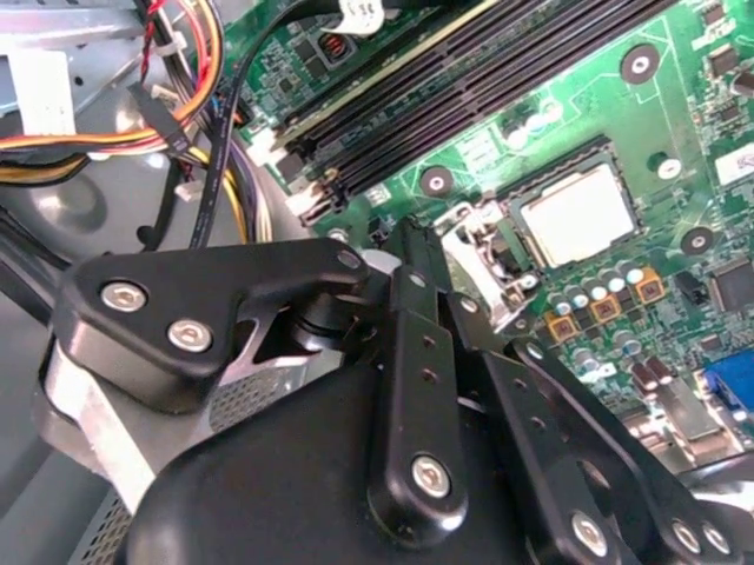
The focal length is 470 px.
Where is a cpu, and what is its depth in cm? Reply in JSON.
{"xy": [577, 219], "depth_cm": 17.2}
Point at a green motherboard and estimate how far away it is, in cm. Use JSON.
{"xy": [660, 130], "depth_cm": 16.1}
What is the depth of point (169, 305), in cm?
7.7
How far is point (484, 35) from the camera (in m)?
0.143
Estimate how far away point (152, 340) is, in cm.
7.0
